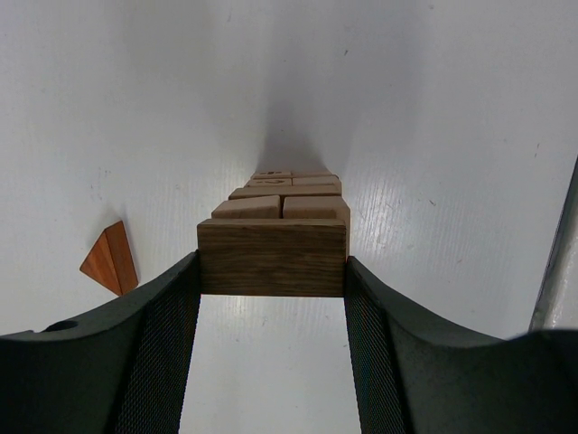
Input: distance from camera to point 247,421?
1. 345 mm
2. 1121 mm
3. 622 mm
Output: 1
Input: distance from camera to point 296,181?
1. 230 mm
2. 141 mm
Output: 1
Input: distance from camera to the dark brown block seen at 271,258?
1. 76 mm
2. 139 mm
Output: 2
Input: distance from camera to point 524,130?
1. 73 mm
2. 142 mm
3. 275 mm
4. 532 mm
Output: 3
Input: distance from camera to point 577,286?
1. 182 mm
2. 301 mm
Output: 2
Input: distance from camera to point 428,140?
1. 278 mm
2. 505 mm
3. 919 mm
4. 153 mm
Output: 1
